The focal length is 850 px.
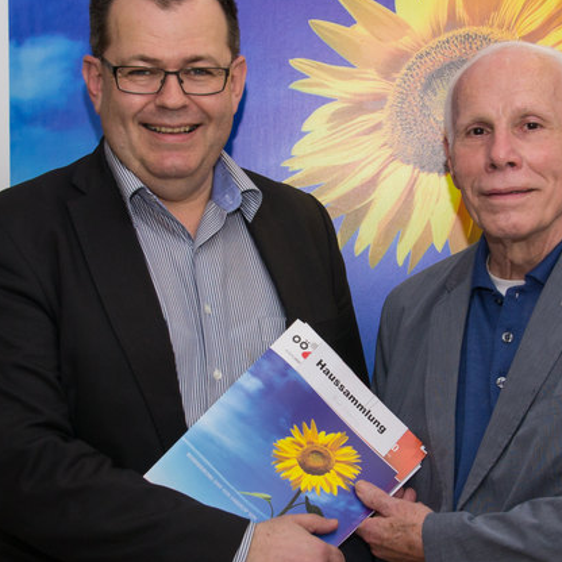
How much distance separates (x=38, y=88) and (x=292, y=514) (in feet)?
4.60

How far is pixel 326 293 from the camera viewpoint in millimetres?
2148

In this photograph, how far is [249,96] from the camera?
8.11 feet

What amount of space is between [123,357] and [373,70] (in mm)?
1157

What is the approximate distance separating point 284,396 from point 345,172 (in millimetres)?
897

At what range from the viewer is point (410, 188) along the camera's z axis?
246 centimetres

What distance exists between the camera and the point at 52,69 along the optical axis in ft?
8.01

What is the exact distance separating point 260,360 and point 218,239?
16.3 inches

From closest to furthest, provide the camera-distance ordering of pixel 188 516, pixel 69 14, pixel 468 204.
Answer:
1. pixel 188 516
2. pixel 468 204
3. pixel 69 14

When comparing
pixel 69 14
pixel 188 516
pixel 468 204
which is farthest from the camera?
pixel 69 14

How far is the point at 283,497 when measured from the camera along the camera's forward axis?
5.85 ft

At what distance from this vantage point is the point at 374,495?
1781 millimetres

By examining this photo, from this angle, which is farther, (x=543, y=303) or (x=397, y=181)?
(x=397, y=181)

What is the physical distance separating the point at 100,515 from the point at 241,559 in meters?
0.29

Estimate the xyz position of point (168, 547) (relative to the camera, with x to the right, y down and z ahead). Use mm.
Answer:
(-217, 512, 1622)

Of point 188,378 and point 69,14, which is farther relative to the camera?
point 69,14

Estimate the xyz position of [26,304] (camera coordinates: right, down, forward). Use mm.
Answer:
(-532, 51, 1820)

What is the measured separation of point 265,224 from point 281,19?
673mm

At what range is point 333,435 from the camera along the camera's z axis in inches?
71.0

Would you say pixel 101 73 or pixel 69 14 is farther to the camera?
pixel 69 14

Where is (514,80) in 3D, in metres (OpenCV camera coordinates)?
(0.51, -0.44, 1.89)

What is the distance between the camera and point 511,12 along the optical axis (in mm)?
2404

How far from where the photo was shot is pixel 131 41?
1954 millimetres
